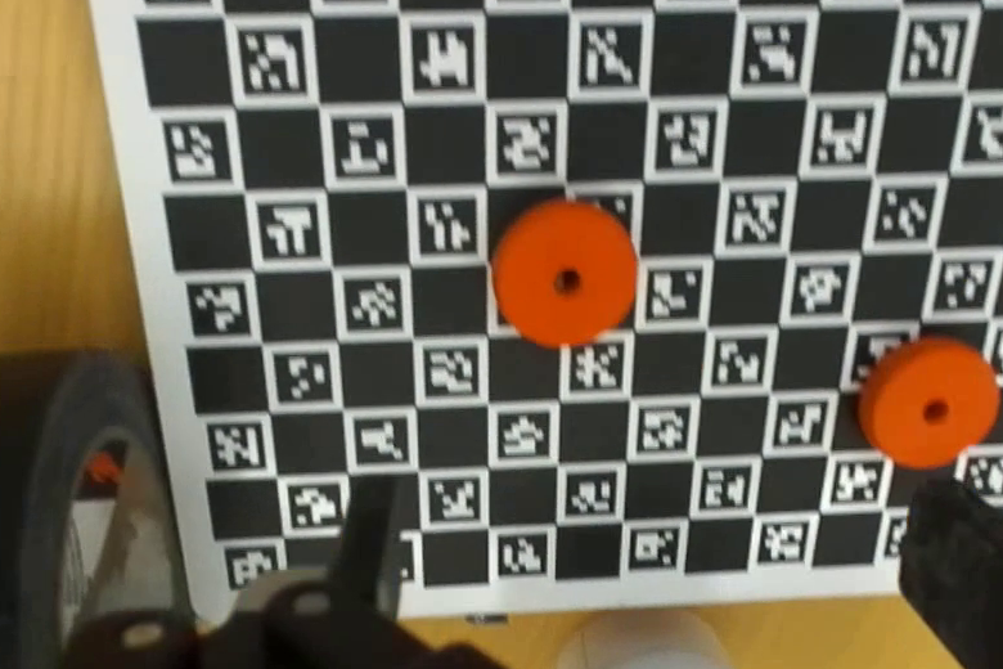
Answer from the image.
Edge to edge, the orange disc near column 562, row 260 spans 1.4 inches.
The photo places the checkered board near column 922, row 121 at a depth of 9.3 inches.
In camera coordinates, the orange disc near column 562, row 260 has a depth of 9.2 inches.
